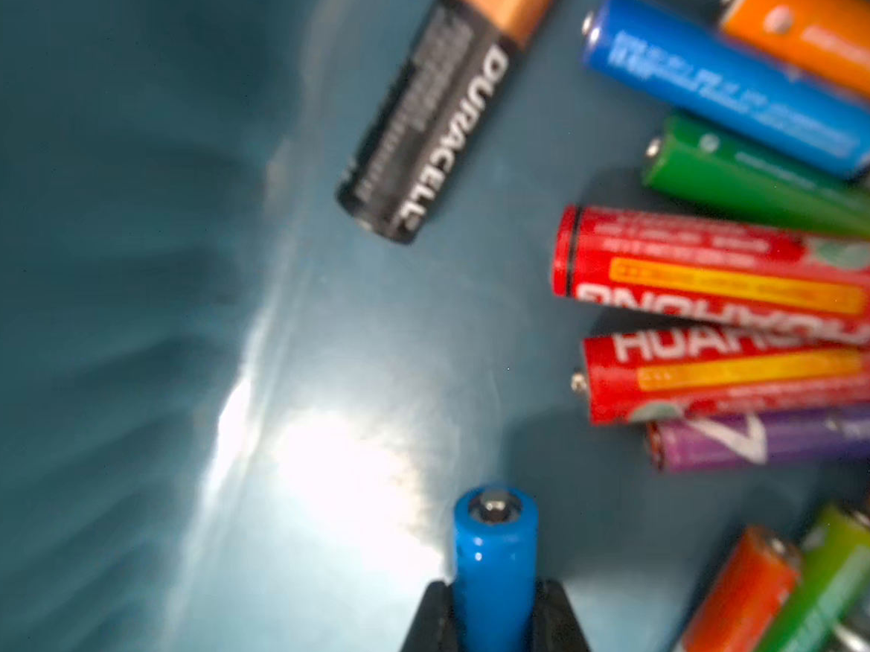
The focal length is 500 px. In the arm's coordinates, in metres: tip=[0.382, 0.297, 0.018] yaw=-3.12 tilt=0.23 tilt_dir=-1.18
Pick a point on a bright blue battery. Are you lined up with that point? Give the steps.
Bright blue battery: pixel (496, 535)
Going straight down, the gripper lands at: (482, 611)
Offset right in the picture ~ 0.002 m
Offset up in the picture ~ 0.023 m
Picture right, in the arm's axes = (cos(yaw), sin(yaw)) = (cos(-3.12), sin(-3.12)) = (-1.000, -0.022)
Picture up, in the arm's axes = (-sin(yaw), cos(yaw)) = (0.022, -1.000)
Move = offset right * picture right + offset up * picture up = 0.002 * (-1.000, -0.022) + 0.023 * (0.022, -1.000) = (-0.001, -0.023) m
New position = tip + move = (0.382, 0.297) + (-0.001, -0.023) = (0.381, 0.274) m
Length of the move = sqrt((-0.001)**2 + (-0.023)**2) = 0.023 m
Lined up (within 0.02 m)? 0.023 >= 0.02, so no
